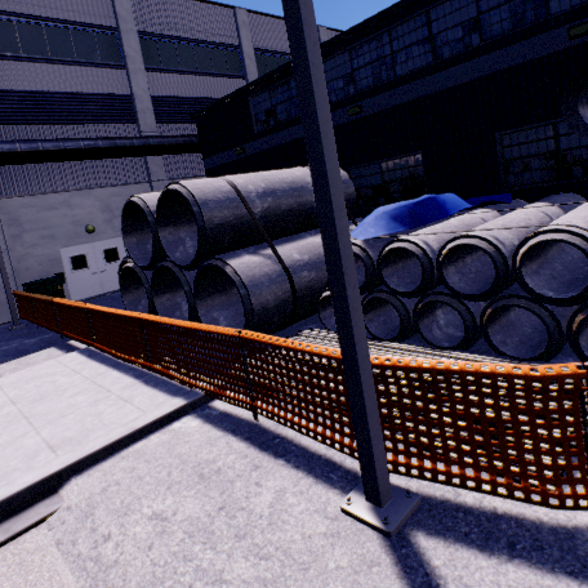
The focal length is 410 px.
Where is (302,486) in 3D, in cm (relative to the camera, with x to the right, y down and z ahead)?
(6, 192, 445)

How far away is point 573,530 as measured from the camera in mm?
3601

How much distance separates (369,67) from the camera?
12591 mm

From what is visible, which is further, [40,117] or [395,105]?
[40,117]

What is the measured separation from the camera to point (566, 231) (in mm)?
5586

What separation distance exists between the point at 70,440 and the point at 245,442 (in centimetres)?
254

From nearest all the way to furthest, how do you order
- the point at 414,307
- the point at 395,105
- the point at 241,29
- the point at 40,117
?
the point at 414,307
the point at 395,105
the point at 40,117
the point at 241,29

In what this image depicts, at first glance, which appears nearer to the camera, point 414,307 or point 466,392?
point 466,392

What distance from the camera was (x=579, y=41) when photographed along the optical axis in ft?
30.1

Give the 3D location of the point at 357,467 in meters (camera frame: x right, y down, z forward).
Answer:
(0.64, 1.78, 4.63)

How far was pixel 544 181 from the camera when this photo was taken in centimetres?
1061

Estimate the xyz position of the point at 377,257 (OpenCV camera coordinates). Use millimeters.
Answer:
(1505, -726, 7783)

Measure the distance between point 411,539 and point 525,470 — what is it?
42.4 inches

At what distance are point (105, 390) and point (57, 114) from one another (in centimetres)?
1553

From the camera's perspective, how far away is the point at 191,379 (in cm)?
717

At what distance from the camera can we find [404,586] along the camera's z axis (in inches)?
131

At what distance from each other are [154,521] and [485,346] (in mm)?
5457

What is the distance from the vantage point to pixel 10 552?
4.25 m

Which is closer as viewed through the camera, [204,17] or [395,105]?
[395,105]

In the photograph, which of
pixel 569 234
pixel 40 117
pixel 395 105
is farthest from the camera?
pixel 40 117

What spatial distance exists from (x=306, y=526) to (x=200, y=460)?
1.69 m

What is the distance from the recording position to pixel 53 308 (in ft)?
39.7

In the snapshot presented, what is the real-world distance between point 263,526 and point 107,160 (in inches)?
753
